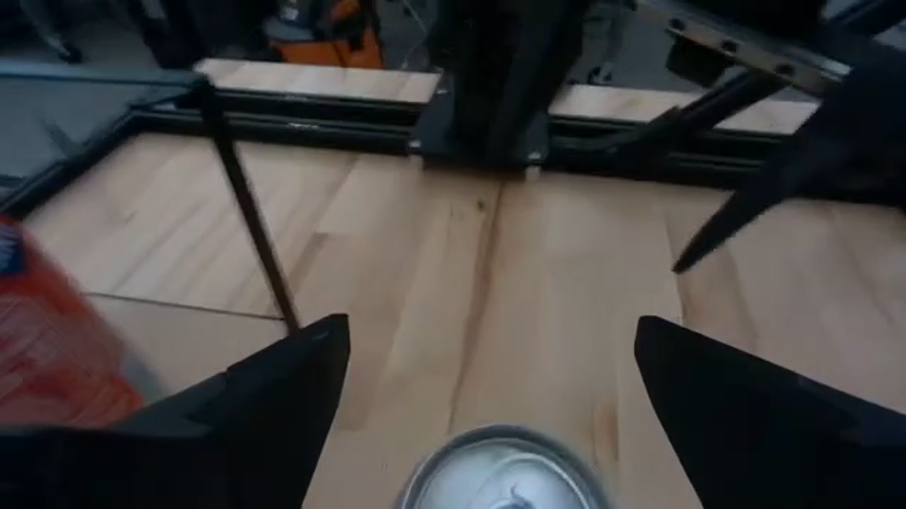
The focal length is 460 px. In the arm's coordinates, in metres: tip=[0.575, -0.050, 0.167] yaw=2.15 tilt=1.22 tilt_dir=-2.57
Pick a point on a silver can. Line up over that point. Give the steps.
Silver can: pixel (501, 468)
Going straight down, the gripper lands at: (492, 415)
Offset right in the picture ≈ 0.002 m
Offset up in the picture ≈ -0.016 m
Picture right, in the arm's axes = (cos(yaw), sin(yaw)) = (cos(2.15), sin(2.15)) = (-0.547, 0.837)
Picture up, in the arm's axes = (-sin(yaw), cos(yaw)) = (-0.837, -0.547)
Move = offset right × picture right + offset up × picture up = 0.002 × (-0.547, 0.837) + (-0.016) × (-0.837, -0.547) = (0.012, 0.010) m
New position = tip + move = (0.575, -0.050) + (0.012, 0.010) = (0.587, -0.040) m
Length of the move = √(0.012² + 0.010²) = 0.016 m
Lined up before the move (within 0.02 m)? 0.016 < 0.02, so yes
